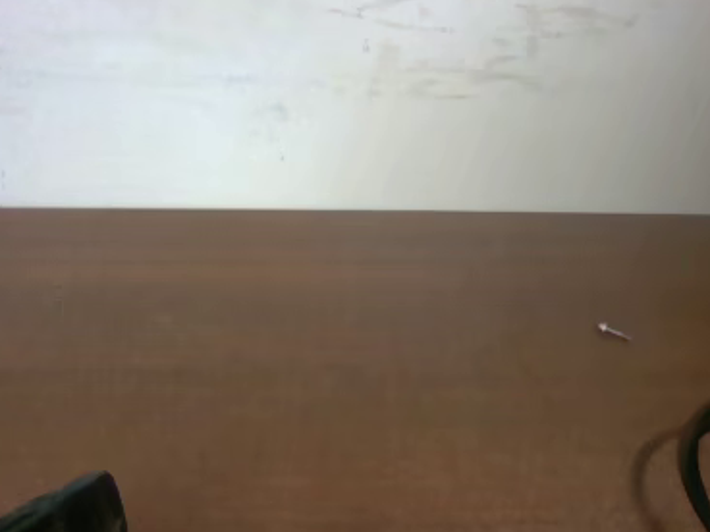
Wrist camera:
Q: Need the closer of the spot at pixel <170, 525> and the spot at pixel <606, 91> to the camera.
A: spot at pixel <170, 525>
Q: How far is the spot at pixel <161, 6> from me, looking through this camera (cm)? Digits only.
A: 55.6
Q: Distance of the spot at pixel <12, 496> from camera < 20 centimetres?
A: No
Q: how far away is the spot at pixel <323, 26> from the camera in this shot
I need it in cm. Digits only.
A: 55.6
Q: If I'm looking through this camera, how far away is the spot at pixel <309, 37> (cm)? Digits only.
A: 56.1
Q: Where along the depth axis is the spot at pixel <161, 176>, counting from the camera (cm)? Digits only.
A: 62.9
